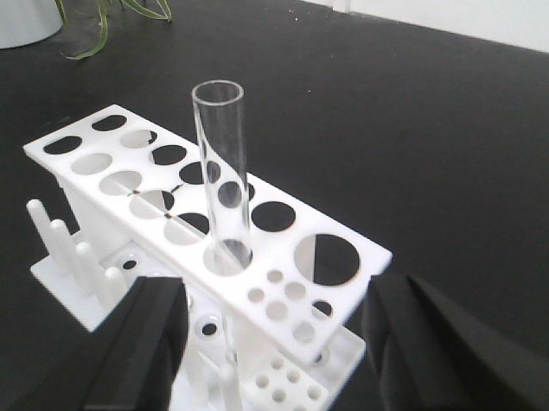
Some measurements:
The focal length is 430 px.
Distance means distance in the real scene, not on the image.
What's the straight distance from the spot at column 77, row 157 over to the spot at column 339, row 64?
422mm.
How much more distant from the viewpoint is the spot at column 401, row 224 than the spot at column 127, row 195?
116mm.
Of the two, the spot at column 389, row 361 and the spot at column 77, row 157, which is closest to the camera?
The spot at column 389, row 361.
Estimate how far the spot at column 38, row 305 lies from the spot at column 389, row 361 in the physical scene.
283mm.
